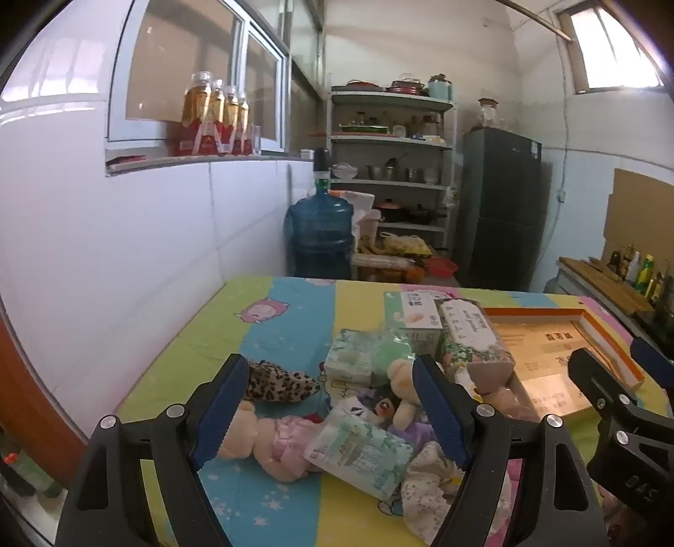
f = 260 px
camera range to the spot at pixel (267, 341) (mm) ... 359
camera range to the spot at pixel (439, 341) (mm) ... 282
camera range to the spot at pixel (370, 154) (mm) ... 2045
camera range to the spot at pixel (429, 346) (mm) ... 281
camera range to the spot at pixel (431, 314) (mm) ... 292
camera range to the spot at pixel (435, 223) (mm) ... 2006
